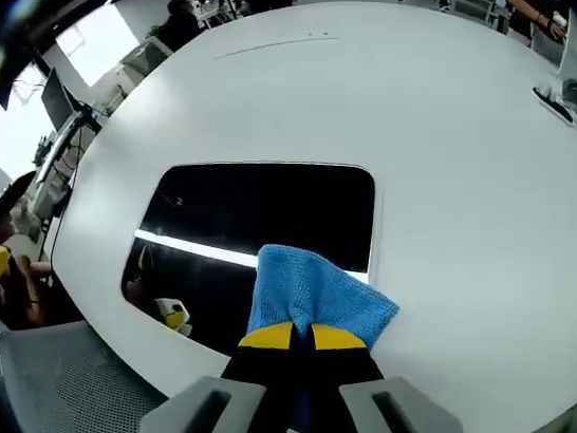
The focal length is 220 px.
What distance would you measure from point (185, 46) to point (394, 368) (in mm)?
1182

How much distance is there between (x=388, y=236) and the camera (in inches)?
5.63

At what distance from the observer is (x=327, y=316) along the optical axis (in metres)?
0.110

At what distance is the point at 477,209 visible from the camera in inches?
5.20

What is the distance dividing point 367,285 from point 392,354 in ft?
0.174

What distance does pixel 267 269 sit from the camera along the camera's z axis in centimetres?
12.9

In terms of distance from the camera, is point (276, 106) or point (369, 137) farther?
point (276, 106)

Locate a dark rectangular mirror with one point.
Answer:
(256, 232)

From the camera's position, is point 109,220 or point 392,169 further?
point 109,220

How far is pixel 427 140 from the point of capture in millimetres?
172

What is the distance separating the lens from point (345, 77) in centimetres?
24.7

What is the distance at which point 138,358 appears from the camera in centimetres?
14.1

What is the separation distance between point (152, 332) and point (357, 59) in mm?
432

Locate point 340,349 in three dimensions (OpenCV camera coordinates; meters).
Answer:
(0.021, 0.054, 0.077)

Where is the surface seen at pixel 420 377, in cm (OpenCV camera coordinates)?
(8.4, 10.1, 9.4)

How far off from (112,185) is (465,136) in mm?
484

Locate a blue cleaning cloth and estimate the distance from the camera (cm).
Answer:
(313,296), 11.5 cm

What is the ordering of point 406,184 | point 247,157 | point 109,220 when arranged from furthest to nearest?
1. point 109,220
2. point 247,157
3. point 406,184

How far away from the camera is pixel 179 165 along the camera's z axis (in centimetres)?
23.4
